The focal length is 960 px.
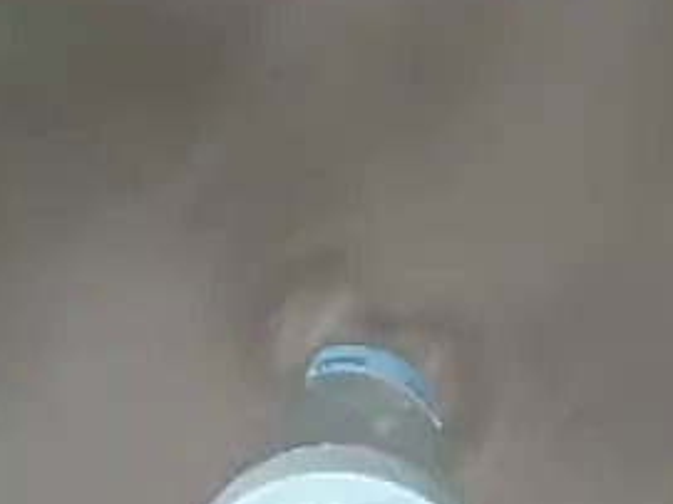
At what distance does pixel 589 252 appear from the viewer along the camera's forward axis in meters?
0.41

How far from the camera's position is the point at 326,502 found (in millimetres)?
174

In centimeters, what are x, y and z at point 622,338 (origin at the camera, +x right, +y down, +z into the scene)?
(12.5, 3.8, 41.4)

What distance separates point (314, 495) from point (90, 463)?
0.899 ft

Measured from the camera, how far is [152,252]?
0.42m

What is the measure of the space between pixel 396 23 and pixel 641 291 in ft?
0.51

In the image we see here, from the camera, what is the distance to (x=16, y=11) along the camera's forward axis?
1.381ft

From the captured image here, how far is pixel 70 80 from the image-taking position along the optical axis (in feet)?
1.38

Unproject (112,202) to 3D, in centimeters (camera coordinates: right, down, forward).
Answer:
(-9.5, -2.1, 42.1)

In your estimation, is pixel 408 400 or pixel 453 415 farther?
pixel 453 415

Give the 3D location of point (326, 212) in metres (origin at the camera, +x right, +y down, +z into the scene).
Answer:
(-0.004, -0.016, 0.418)

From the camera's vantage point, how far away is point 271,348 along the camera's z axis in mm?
419

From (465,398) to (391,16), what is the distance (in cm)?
16.7

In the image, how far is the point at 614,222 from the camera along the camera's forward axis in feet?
1.35

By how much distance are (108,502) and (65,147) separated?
15.6 cm

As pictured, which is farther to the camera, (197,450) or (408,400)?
(197,450)

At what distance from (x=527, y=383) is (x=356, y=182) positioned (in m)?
0.12

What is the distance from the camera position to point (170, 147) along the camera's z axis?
1.376 feet

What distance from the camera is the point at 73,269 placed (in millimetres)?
422

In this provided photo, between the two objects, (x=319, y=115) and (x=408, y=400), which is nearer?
(x=408, y=400)

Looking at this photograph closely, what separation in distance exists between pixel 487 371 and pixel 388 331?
4.7 cm
